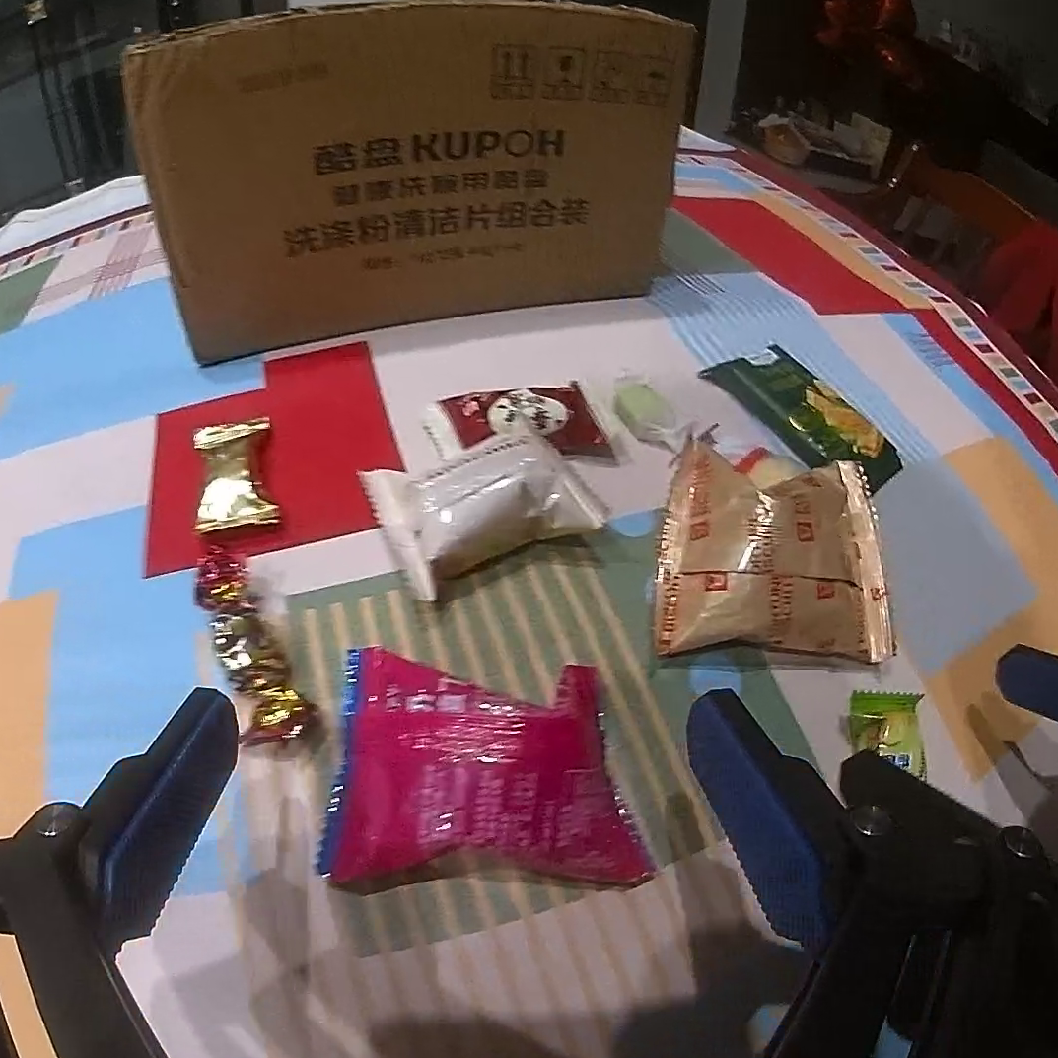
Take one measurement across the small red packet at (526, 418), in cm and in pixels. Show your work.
Physical size ~ 6.4 cm
Opposite edges: (425, 417), (599, 420)
Size in pixels = sqrt((599 - 425)**2 + (420 - 417)**2) = 174 px
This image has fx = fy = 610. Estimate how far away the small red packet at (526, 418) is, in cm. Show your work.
Distance from the camera = focal length * physical size / size in pixels = 610 * 6.4 / 174 = 22.4 cm
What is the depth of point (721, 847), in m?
0.130
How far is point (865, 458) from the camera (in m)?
0.210
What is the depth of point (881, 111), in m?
1.713
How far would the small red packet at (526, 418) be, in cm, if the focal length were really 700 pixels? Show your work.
Distance from the camera = focal length * physical size / size in pixels = 700 * 6.4 / 174 = 25.7 cm
